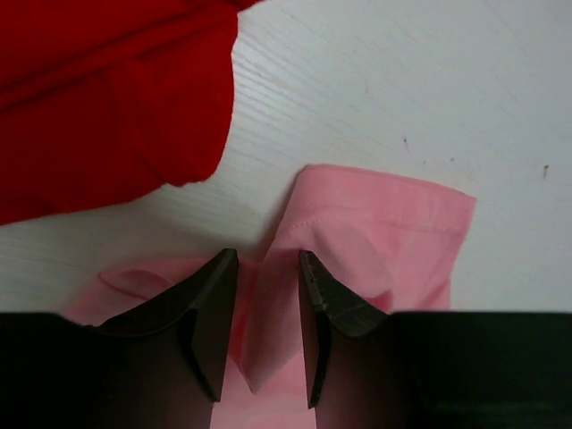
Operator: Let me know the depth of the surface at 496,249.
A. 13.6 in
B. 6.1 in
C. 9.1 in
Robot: C.
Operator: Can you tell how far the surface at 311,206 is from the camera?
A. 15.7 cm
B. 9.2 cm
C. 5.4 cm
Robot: A.
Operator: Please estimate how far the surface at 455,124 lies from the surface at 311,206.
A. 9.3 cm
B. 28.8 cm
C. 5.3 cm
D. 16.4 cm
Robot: A.
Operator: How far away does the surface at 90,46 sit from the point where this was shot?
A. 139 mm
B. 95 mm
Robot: B.
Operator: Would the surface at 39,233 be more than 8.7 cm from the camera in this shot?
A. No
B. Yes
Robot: B.
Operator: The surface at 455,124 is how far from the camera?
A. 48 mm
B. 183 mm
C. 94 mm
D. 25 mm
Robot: B.
